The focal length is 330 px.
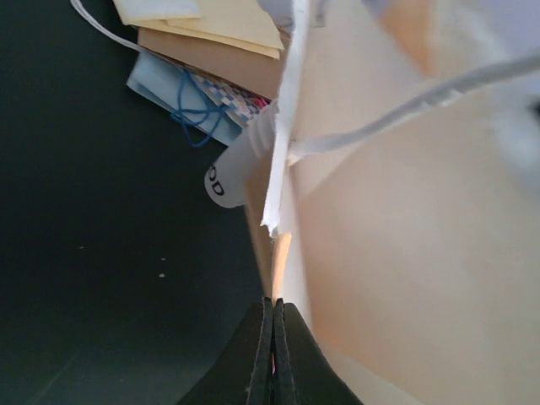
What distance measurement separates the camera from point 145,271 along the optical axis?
12.89 inches

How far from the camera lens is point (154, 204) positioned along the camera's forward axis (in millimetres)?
364

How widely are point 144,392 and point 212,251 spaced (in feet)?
0.515

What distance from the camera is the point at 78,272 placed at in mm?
286

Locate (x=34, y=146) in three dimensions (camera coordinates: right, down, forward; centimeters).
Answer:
(-21.8, -5.4, 30.1)

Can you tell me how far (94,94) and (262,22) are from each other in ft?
1.079

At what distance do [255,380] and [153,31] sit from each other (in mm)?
474

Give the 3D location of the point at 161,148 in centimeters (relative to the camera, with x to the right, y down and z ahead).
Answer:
(-13.2, -6.7, 39.9)

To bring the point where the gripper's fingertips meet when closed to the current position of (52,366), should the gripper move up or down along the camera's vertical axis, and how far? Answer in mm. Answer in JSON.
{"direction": "down", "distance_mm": 90}

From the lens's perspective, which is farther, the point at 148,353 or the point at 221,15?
the point at 221,15

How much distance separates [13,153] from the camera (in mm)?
287

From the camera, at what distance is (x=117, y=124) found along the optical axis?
37.0 centimetres

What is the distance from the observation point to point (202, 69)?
0.446 m

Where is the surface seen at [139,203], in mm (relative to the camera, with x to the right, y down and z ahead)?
(-140, -1, 351)

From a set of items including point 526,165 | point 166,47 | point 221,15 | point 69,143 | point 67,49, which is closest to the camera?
point 526,165

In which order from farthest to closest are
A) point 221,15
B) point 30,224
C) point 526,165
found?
point 221,15 > point 30,224 > point 526,165

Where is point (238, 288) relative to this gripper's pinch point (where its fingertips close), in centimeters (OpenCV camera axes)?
(-3.9, 6.7, 30.0)

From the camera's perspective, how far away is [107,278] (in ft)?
0.986

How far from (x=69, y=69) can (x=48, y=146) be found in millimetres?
102

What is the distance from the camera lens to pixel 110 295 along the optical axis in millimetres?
297

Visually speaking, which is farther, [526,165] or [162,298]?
[162,298]

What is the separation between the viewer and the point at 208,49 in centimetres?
47.1

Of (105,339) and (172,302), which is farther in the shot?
(172,302)

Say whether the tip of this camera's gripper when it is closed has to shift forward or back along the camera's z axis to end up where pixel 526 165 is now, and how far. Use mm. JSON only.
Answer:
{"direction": "forward", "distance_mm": 33}

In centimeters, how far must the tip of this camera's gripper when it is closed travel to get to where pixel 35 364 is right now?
24.5

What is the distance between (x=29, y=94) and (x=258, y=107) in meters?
0.292

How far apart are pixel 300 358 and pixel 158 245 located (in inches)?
12.29
